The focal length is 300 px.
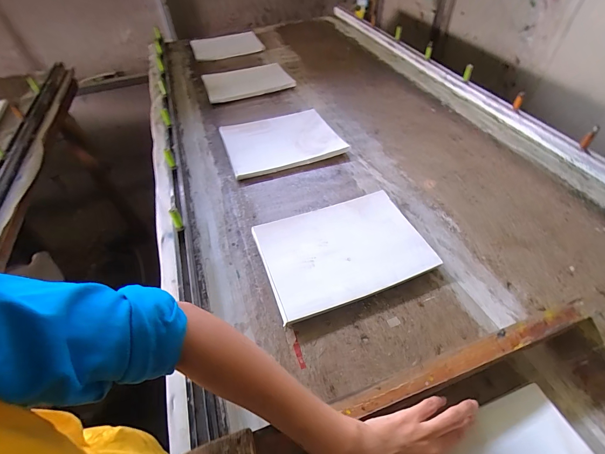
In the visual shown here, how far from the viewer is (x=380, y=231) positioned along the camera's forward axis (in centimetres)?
53.5

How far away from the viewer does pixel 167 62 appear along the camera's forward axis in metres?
1.113

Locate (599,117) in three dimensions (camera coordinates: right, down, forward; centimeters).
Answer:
(93.0, -34.1, 94.5)

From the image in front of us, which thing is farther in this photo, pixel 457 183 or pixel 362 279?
pixel 457 183

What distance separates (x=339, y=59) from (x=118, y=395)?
1.176m

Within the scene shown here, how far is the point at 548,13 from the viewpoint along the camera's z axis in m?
1.045

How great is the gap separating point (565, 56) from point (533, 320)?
1.067 metres

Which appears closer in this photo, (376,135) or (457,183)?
(457,183)

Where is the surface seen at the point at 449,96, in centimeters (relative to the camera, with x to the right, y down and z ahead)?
(44.2, -39.1, 90.9)

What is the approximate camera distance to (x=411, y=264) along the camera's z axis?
486 mm

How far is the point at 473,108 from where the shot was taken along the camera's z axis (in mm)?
858

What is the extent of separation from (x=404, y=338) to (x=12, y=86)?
1.379 meters

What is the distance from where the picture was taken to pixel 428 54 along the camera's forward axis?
1.023m

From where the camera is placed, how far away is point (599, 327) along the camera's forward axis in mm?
388

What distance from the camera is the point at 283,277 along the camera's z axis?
47.6 centimetres

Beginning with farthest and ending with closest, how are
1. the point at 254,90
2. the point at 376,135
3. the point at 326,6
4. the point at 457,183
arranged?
1. the point at 326,6
2. the point at 254,90
3. the point at 376,135
4. the point at 457,183

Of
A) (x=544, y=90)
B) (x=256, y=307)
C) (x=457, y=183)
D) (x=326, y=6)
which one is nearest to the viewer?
(x=256, y=307)

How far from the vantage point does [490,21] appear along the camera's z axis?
4.049 ft

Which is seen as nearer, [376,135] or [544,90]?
[376,135]

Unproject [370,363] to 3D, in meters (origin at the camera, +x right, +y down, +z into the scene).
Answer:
(0.090, 0.182, 0.402)

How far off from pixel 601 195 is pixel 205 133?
90.2 cm

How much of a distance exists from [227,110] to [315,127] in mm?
282

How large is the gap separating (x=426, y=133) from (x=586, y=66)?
0.652 m
